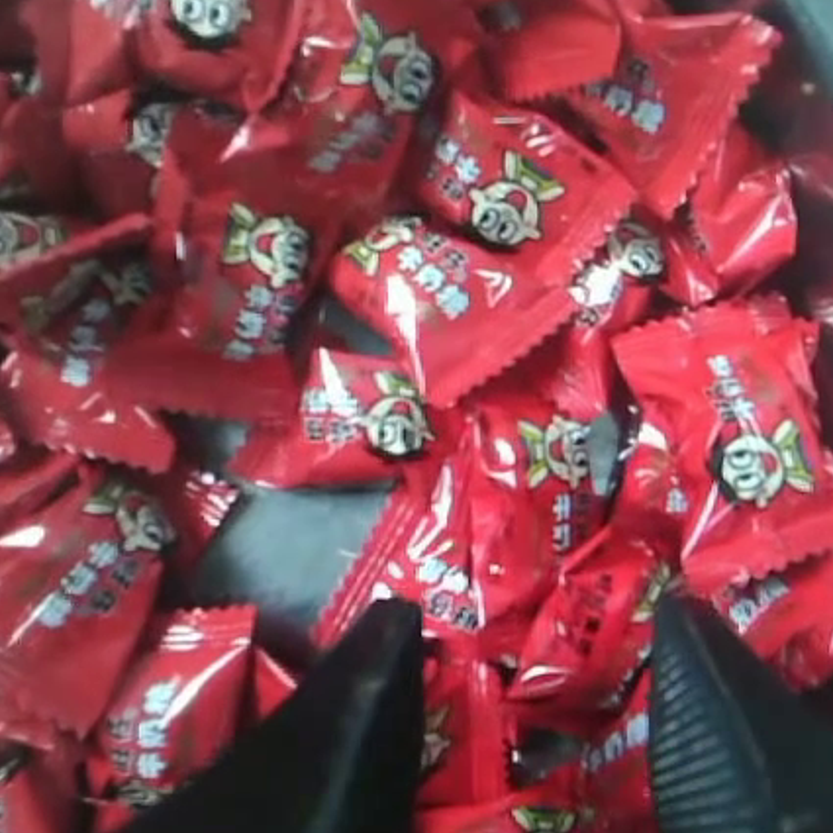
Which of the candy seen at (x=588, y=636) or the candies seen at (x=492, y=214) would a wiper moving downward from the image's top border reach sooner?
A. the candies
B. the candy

A. the candies

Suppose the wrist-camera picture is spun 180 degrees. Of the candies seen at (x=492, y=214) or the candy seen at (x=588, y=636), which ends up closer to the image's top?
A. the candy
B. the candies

A. the candy

